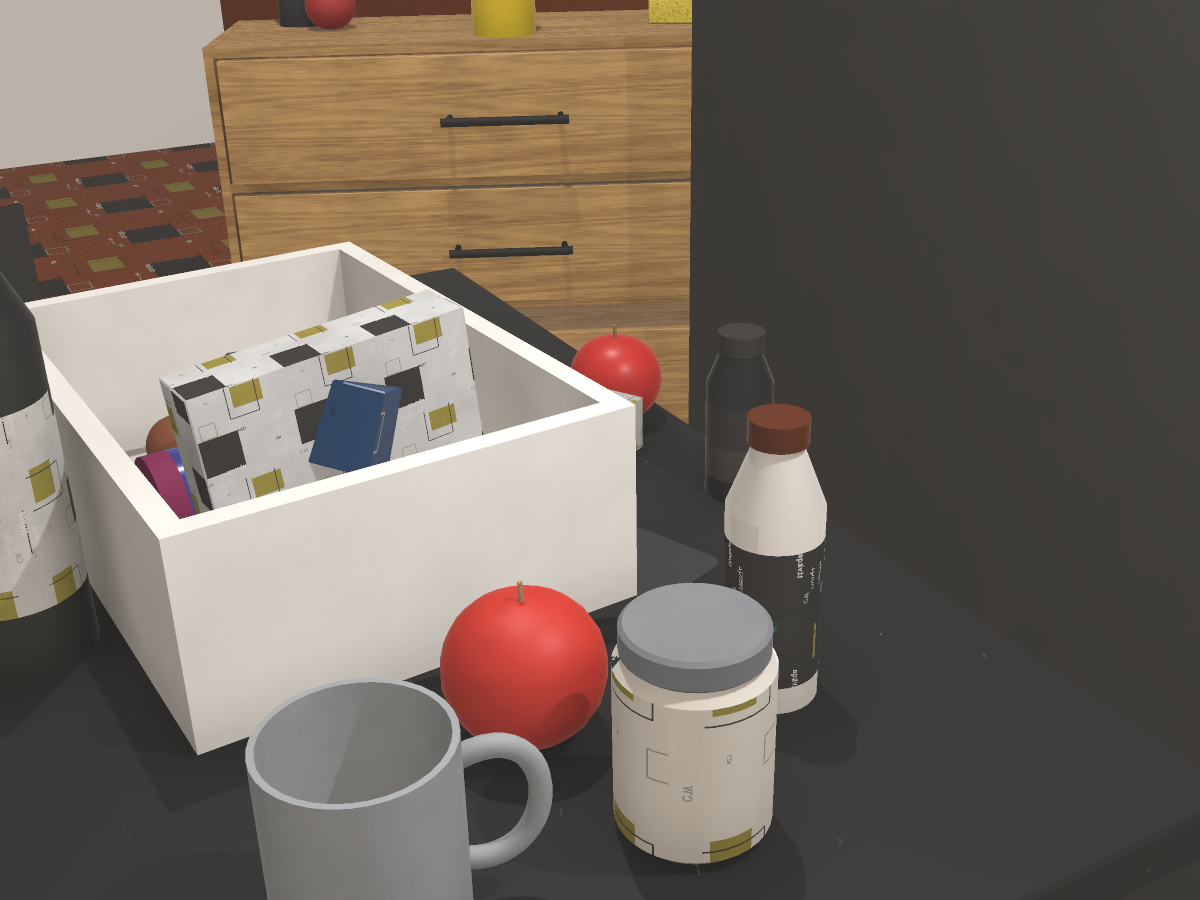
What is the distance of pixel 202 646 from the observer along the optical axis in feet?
2.133

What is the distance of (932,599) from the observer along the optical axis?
78.7 centimetres

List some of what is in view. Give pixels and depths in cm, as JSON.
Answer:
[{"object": "jar", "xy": [694, 722], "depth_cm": 55.6}]

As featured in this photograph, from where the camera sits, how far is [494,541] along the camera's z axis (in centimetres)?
72.5

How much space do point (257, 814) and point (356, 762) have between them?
0.067 metres

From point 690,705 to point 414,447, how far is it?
28.6 cm

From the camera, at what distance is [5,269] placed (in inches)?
68.52

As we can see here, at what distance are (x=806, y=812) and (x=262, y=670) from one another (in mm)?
270

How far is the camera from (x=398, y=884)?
1.682 feet

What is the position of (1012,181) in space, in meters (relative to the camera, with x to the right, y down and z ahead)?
(0.318, -0.207, 1.060)

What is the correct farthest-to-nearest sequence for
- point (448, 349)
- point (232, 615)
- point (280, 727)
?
point (448, 349) → point (232, 615) → point (280, 727)

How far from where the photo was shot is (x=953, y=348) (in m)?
1.162

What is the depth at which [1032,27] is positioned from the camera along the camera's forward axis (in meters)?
1.008

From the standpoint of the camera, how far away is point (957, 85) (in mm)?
1089

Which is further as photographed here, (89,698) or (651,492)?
(651,492)

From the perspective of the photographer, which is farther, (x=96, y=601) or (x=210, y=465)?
(x=96, y=601)

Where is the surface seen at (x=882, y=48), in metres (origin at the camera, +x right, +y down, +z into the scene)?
(0.238, -0.338, 1.158)

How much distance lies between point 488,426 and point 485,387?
0.027m
